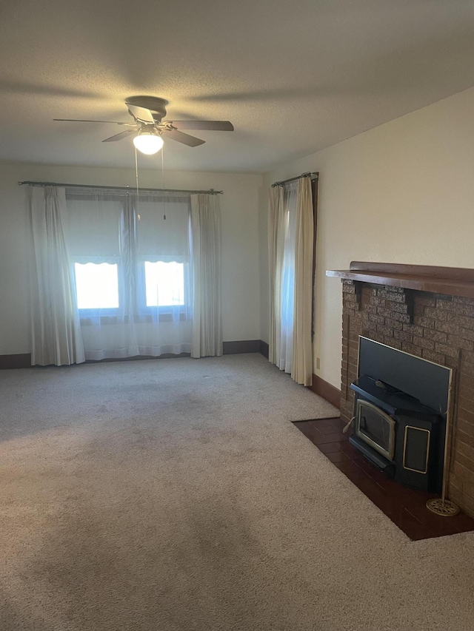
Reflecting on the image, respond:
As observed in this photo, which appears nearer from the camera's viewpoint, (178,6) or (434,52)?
(178,6)

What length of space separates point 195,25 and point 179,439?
281 centimetres

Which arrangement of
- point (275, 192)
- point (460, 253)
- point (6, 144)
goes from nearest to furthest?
point (460, 253) < point (6, 144) < point (275, 192)

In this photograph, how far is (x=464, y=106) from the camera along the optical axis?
263 cm

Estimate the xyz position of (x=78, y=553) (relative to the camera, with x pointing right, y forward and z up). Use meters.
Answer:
(-0.80, 2.22, -1.20)

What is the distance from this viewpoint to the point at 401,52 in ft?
6.97

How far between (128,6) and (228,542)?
8.21ft

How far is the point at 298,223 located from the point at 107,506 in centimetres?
323

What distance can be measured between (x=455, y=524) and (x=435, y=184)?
81.6 inches

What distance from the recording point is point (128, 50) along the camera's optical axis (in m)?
2.13

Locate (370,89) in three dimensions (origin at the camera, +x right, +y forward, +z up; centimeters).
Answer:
(80, 265, 136)

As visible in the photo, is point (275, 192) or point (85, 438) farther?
point (275, 192)

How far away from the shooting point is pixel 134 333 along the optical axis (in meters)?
5.93

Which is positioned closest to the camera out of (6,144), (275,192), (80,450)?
(80,450)

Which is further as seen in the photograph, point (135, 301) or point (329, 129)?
point (135, 301)

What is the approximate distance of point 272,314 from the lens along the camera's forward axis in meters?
5.56

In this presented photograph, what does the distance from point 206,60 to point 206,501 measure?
97.1 inches

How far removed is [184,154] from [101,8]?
2.96 m

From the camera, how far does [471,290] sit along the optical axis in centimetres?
222

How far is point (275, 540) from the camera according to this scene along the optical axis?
2.32 meters

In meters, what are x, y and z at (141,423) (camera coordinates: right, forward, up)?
(-0.84, 3.88, -0.95)

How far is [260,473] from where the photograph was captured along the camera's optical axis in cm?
301

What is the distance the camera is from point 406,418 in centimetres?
282
